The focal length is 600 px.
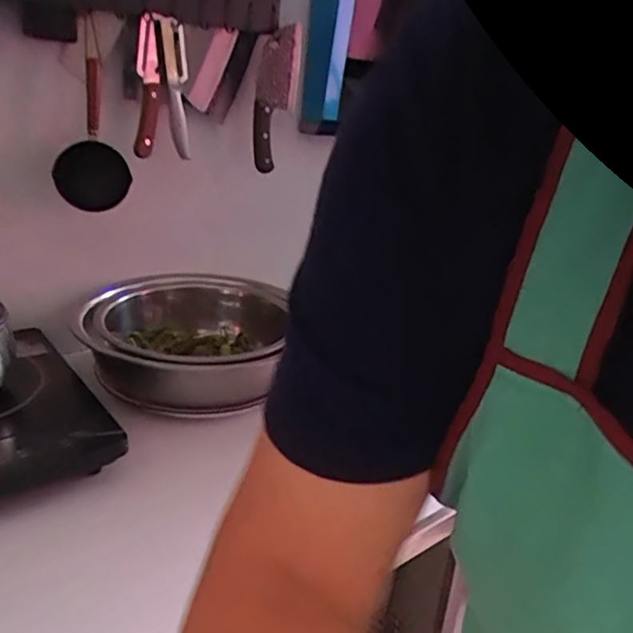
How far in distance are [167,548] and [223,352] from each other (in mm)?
341

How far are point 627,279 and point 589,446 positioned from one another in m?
0.05

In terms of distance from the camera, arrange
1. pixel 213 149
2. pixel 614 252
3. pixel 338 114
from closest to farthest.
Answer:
pixel 614 252, pixel 213 149, pixel 338 114

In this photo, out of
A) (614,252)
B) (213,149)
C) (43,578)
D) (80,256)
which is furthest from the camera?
(213,149)

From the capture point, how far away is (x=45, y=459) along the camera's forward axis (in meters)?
0.64

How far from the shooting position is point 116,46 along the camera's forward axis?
33.61 inches

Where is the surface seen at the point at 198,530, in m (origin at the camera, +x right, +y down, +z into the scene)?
(-0.160, 0.291, 0.822)

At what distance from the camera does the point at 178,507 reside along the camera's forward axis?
80.0cm

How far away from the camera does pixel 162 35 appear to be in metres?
0.85

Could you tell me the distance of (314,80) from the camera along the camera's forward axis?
1.05 m

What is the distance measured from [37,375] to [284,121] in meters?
0.57

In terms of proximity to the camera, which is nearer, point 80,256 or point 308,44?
point 80,256

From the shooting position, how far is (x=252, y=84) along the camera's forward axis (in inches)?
39.59

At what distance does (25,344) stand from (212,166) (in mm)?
394

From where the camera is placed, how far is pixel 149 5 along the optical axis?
2.698ft

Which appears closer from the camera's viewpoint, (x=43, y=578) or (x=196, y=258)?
(x=43, y=578)

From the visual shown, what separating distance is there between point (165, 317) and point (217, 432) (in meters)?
0.24

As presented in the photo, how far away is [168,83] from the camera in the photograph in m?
0.89

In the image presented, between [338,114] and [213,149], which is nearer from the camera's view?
[213,149]

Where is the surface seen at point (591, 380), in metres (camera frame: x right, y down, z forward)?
(0.084, 0.020, 0.186)

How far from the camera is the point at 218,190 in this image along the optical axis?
1.00 metres

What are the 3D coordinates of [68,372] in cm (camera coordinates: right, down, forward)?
(-34.2, 7.7, 83.4)

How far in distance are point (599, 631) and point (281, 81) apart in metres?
0.97
